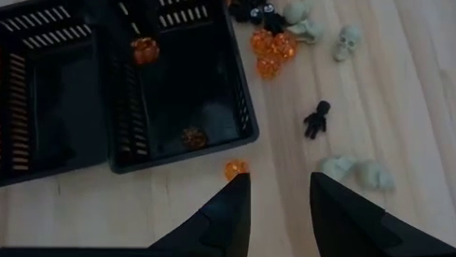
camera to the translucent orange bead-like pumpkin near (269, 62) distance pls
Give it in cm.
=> roughly 28.6 cm
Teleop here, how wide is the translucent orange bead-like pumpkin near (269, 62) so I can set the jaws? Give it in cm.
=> roughly 2.2 cm
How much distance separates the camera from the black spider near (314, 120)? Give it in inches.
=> roughly 10.6 in
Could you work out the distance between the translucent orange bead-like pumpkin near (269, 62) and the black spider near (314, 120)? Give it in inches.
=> roughly 2.7 in
